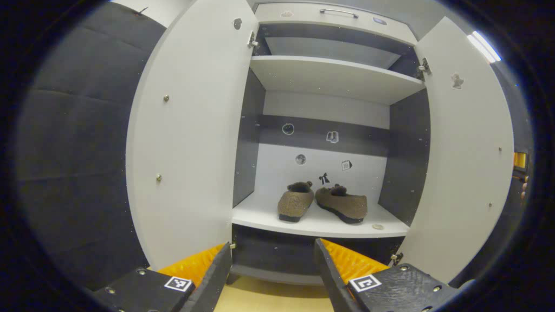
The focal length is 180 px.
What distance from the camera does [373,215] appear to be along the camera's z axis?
45.9 centimetres

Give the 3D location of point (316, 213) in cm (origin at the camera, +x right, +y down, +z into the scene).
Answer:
(11.7, 19.4, 48.4)

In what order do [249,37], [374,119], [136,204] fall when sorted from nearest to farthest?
[136,204]
[249,37]
[374,119]

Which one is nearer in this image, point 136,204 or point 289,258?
point 136,204

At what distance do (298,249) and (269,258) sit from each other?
0.115 metres

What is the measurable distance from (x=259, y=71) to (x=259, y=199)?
0.467m

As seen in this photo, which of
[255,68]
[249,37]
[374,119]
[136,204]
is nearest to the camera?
[136,204]

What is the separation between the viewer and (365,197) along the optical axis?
0.398 m

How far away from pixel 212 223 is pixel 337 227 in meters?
0.298

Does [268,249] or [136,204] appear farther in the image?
[268,249]

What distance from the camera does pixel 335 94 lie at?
1.915 feet

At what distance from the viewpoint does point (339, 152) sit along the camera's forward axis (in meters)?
0.619

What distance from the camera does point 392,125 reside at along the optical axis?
0.551m

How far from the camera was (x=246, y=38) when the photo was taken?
1.041 feet

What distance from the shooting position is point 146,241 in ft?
0.443

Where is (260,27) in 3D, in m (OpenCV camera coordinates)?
(-0.044, -0.452, 0.391)

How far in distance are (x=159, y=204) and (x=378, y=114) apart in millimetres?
741

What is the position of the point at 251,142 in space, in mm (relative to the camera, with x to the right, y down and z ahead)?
(-83, -48, 544)

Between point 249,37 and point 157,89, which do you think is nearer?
point 157,89

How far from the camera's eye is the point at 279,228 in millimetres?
383

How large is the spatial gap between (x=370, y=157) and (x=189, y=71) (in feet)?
2.143

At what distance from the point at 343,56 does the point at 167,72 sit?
59.2cm

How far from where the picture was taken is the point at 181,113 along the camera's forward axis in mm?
191
